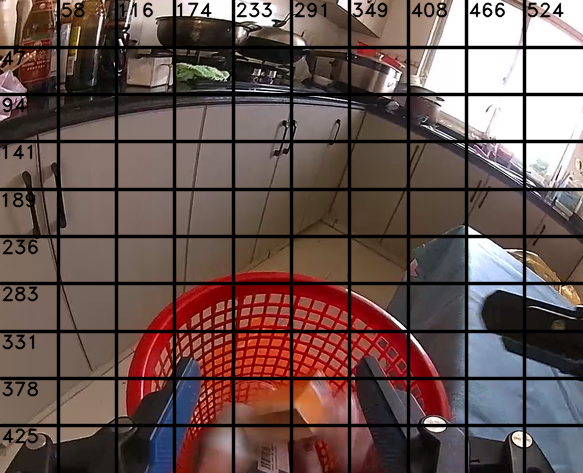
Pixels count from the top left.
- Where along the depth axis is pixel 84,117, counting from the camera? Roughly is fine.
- 42 cm
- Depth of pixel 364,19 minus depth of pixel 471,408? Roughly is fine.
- 133 cm
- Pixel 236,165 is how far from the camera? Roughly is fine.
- 89 cm
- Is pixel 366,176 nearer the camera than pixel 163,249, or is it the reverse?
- Pixel 163,249
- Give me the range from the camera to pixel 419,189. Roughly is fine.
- 156 cm
